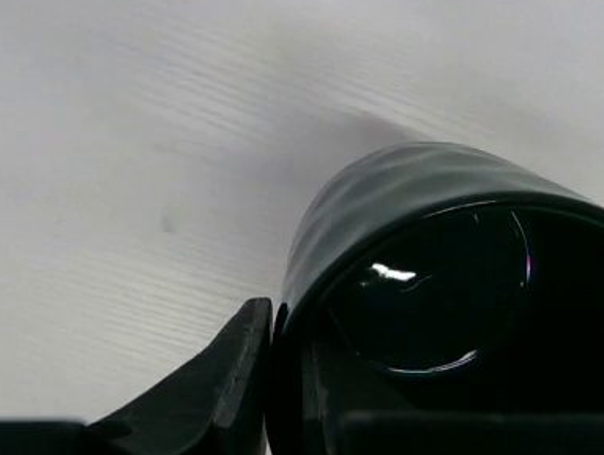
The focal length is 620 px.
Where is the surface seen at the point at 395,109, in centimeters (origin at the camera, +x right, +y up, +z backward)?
(4.0, 5.1, -26.7)

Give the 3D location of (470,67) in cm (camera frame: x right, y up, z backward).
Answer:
(7.2, 6.8, -26.4)

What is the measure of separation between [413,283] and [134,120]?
0.144 metres

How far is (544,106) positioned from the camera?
0.268 meters

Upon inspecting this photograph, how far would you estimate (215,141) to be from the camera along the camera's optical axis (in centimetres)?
26.8

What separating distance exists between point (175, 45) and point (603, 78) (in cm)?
18.4

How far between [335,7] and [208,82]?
0.062 metres

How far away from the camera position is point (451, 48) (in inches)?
10.33

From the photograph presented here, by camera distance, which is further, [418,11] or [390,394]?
[418,11]

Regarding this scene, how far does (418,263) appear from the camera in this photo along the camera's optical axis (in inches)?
7.47

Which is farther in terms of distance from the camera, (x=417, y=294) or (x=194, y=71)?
(x=194, y=71)

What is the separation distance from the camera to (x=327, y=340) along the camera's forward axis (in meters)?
0.113

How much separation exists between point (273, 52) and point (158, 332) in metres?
0.135

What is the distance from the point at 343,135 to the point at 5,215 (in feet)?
0.500

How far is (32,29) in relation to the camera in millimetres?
258

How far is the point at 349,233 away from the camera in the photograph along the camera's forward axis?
4.90 inches

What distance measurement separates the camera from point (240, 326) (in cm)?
12.1

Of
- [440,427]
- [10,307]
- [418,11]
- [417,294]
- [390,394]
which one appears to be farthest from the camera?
[10,307]

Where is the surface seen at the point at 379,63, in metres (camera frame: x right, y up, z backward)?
(0.033, 0.069, -0.263)

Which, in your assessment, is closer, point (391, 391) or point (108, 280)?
point (391, 391)

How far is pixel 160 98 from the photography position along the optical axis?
26.4 cm

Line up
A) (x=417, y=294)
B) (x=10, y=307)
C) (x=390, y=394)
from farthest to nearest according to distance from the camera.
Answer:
(x=10, y=307)
(x=417, y=294)
(x=390, y=394)

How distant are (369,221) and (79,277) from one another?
193 mm
